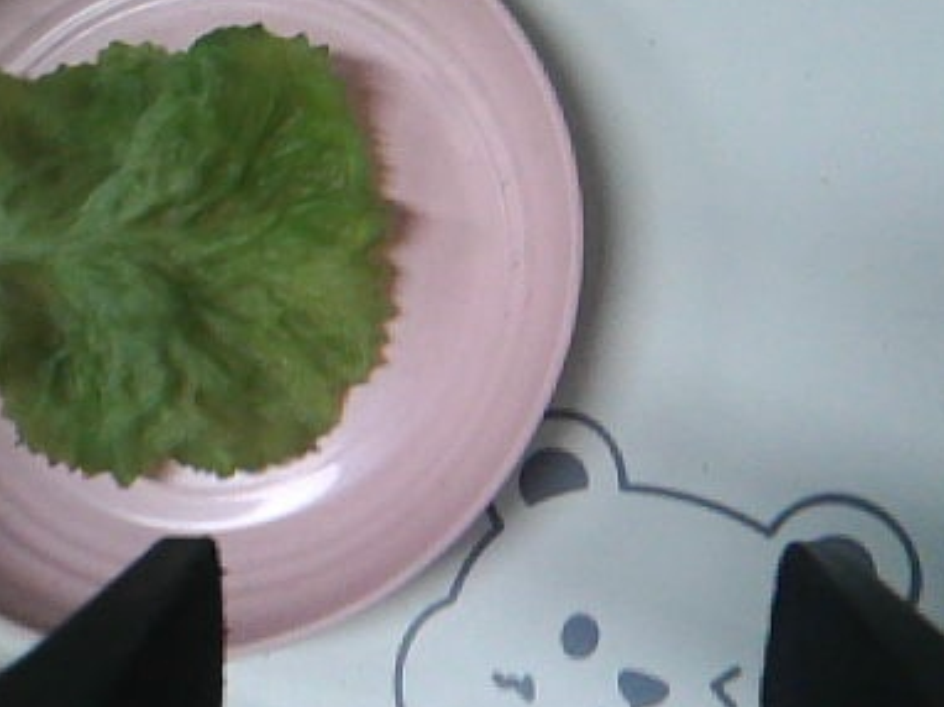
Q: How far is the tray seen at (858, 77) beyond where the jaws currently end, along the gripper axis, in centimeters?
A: 19.1 centimeters
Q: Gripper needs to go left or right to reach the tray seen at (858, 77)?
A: Right
